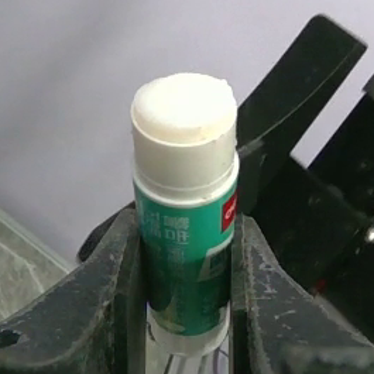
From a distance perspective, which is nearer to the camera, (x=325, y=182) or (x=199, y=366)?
(x=325, y=182)

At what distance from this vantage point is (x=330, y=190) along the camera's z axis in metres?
0.22

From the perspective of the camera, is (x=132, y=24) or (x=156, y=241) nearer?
(x=156, y=241)

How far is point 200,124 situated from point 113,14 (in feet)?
2.12

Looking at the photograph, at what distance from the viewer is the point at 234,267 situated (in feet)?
0.35

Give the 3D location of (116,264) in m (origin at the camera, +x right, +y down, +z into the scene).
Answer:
(-0.012, 0.013, 0.108)

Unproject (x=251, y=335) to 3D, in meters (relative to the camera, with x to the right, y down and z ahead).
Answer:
(0.008, 0.019, 0.079)

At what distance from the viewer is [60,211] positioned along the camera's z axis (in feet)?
2.73

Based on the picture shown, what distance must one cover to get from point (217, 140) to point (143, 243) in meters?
0.04

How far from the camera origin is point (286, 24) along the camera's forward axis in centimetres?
67.4

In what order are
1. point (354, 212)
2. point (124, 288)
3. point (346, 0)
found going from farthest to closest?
point (346, 0), point (354, 212), point (124, 288)

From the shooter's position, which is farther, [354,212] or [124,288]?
[354,212]

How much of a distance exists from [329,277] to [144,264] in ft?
0.43

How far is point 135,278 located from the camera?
102 mm

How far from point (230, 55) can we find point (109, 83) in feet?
0.50

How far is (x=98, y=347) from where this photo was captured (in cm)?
7.4

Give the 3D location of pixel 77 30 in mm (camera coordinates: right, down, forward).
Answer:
(-129, -186, 722)

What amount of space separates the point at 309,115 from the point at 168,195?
124 millimetres

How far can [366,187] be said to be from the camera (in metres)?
0.22

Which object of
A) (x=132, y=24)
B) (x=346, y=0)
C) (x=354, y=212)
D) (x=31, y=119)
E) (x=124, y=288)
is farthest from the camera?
(x=31, y=119)

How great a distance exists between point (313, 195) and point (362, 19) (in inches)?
19.48

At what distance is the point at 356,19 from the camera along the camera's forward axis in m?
0.66

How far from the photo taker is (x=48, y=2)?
71.3 centimetres
